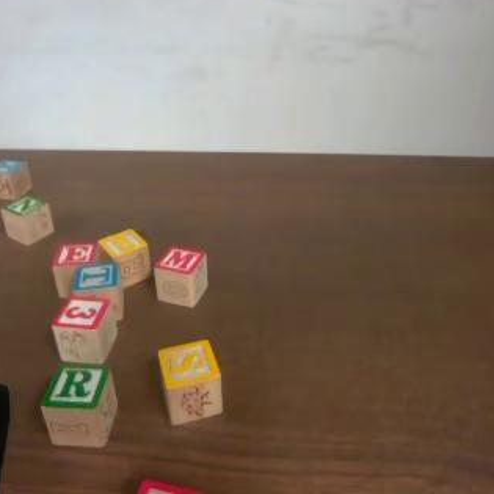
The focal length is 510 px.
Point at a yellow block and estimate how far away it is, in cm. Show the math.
Pixel: (188, 363)
Edge pixels: (161, 371), (213, 358)
Span in the image = sqrt((213 - 161)^2 + (371 - 358)^2) = 54 px
Physical span ≈ 3.0 cm
Depth = focal length * physical span / span in the image = 510 * 3.0 / 54 = 28.3 cm
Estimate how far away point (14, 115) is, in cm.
62.7
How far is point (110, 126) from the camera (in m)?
0.625
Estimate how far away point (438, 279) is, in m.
0.401
